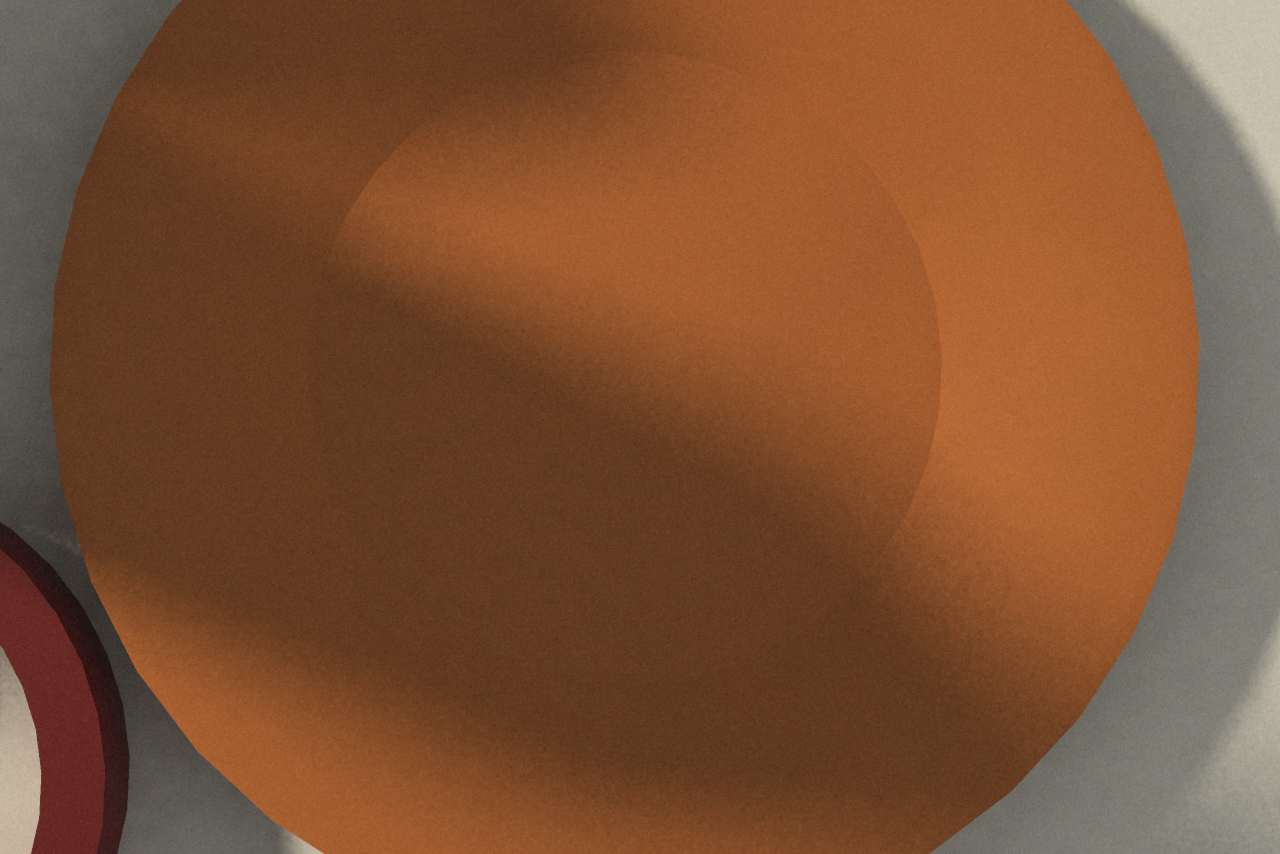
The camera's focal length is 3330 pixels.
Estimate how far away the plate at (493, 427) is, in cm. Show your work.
True size ≈ 17.4 cm
Endpoints: (54, 427), (1195, 427)
Size in pixels = 1195 − 54 = 1141 px
Distance from the camera = focal length × true size / size in pixels = 3330 × 17.4 / 1141 = 50.8 cm
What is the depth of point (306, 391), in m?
0.520
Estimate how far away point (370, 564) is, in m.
0.520
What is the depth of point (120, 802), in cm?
51.6
